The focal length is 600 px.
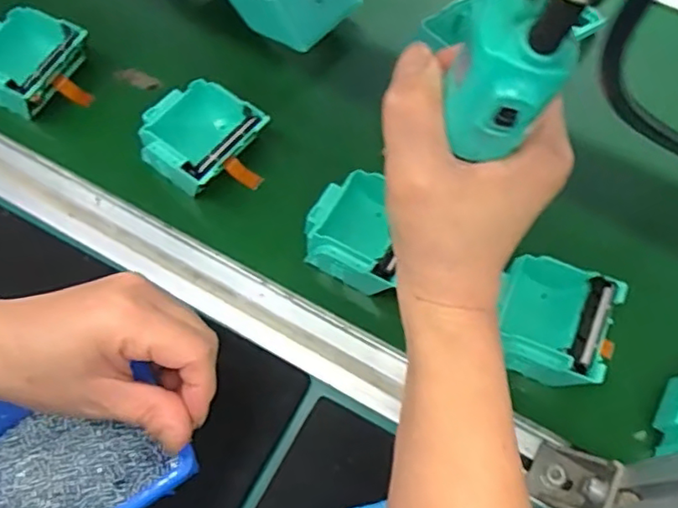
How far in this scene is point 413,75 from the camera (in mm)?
239

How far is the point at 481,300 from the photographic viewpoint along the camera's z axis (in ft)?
0.874

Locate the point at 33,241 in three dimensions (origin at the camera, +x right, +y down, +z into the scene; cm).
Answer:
(-21.3, -0.9, 43.1)

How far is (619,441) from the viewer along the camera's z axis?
384 mm

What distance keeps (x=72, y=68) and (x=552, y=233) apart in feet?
1.331

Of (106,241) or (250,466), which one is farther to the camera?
(106,241)

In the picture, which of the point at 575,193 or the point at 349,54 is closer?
the point at 575,193

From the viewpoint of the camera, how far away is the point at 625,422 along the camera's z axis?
0.391 metres

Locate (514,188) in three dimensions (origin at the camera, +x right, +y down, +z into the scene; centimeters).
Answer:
(7.4, -2.7, 25.0)

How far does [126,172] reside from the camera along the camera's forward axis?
0.471 meters

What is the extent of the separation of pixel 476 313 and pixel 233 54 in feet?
1.178

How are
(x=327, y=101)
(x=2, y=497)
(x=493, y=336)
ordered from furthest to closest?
(x=327, y=101) > (x=2, y=497) > (x=493, y=336)

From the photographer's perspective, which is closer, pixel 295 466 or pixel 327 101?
pixel 295 466

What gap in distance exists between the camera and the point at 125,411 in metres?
0.304

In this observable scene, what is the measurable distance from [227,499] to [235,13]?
38.6cm

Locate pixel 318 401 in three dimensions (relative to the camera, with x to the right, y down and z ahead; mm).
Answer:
(-13, 94, 381)

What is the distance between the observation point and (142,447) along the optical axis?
0.356 meters

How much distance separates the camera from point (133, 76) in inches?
19.93

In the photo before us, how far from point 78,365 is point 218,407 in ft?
0.351

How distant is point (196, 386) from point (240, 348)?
9.4 cm

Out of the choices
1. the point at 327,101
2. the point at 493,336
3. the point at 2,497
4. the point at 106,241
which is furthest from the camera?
the point at 327,101

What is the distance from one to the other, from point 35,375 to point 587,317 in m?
0.320

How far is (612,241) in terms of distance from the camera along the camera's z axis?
1.468ft
